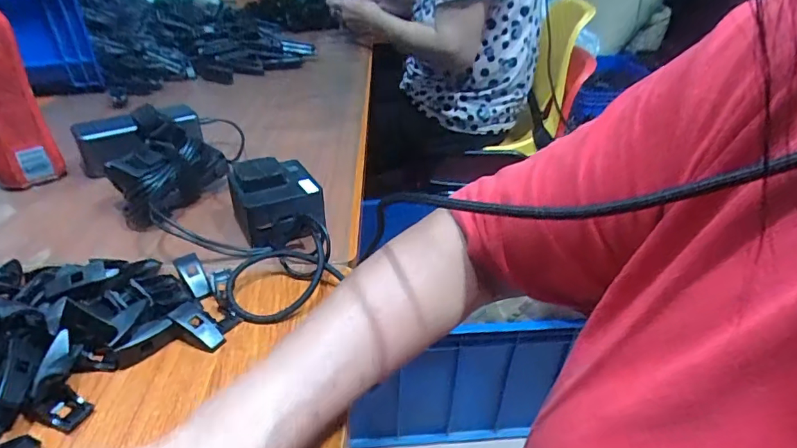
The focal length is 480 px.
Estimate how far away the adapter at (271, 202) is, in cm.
44.6
